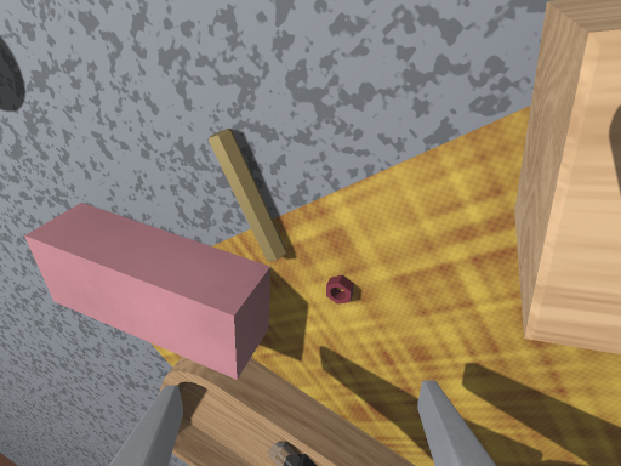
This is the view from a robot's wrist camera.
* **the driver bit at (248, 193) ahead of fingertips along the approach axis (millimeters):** 35
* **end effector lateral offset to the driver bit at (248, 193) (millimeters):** left: 17
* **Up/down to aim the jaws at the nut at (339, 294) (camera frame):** up
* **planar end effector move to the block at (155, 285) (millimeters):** left: 54; up: 24
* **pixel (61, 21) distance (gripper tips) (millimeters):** 152
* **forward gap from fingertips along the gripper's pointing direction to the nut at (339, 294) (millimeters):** 32
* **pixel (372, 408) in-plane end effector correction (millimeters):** right: 34; down: 52
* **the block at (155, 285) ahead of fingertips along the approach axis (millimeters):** 31
